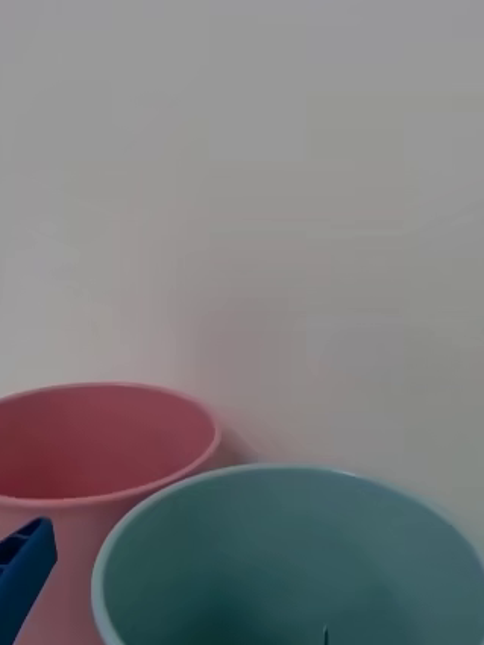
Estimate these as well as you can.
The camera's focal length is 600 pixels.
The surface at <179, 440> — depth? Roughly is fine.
42 cm

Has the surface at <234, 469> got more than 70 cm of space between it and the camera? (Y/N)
N

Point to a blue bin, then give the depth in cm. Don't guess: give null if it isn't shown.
<296, 629>, 33 cm

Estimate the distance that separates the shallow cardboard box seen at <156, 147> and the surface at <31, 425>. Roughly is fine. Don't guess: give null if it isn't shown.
null

